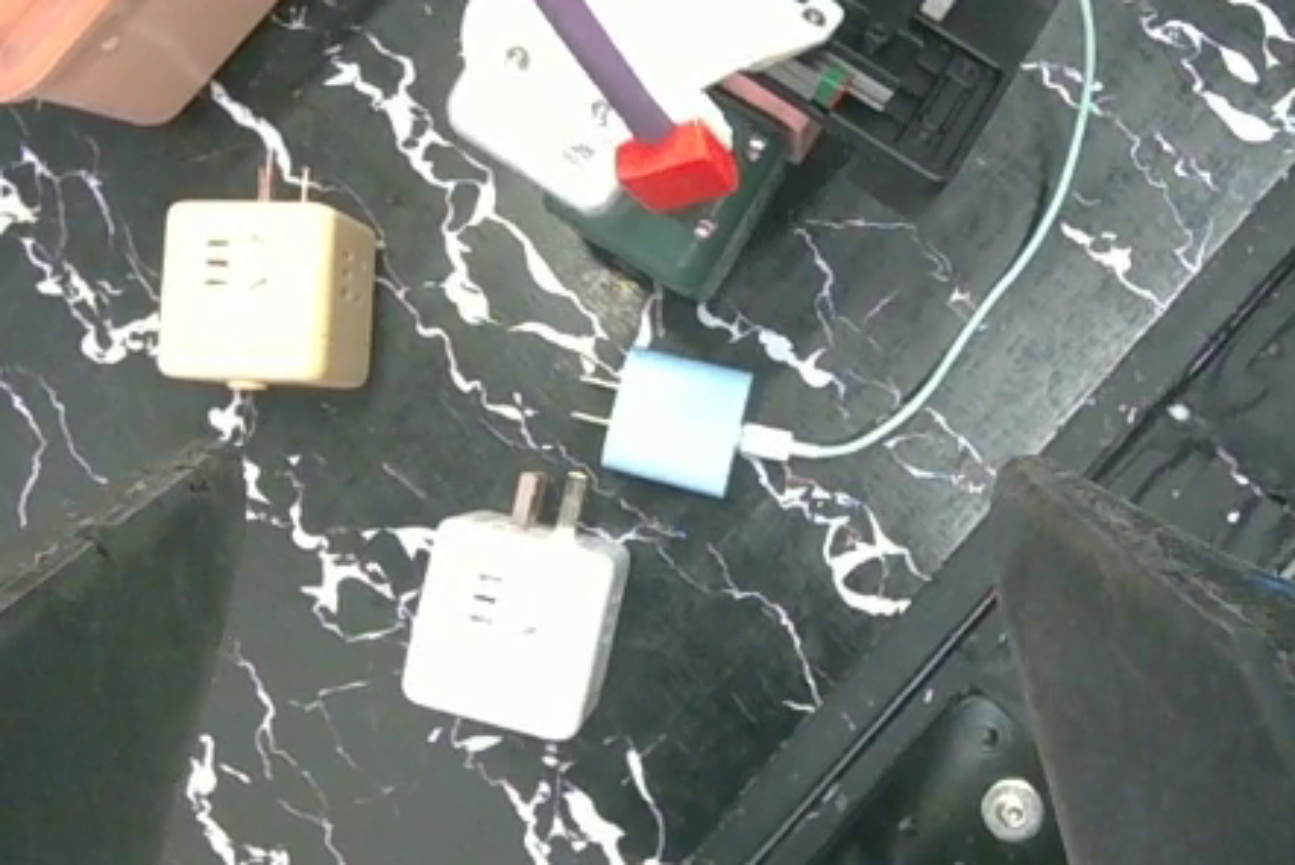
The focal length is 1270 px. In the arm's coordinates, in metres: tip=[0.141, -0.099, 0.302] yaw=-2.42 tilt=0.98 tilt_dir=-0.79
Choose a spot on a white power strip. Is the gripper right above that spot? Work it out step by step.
White power strip: pixel (528, 579)
Going straight down, the gripper lands at: (692, 459)
Gap right in the picture ≈ -0.049 m
Gap up in the picture ≈ -0.036 m
Picture right, in the arm's axes = (cos(yaw), sin(yaw)) = (cos(-2.42), sin(-2.42)) = (-0.751, -0.661)
Picture up, in the arm's axes = (-sin(yaw), cos(yaw)) = (0.661, -0.751)
Move = gap right × picture right + gap up × picture up = -0.049 × (-0.751, -0.661) + (-0.036) × (0.661, -0.751) = (0.013, 0.059) m
Target = tip + move = (0.141, -0.099) + (0.013, 0.059) = (0.154, -0.040) m
Distance to move = √(0.013² + 0.059²) = 0.060 m
Lined up (within 0.02 m)? 0.060 ≥ 0.02, so no
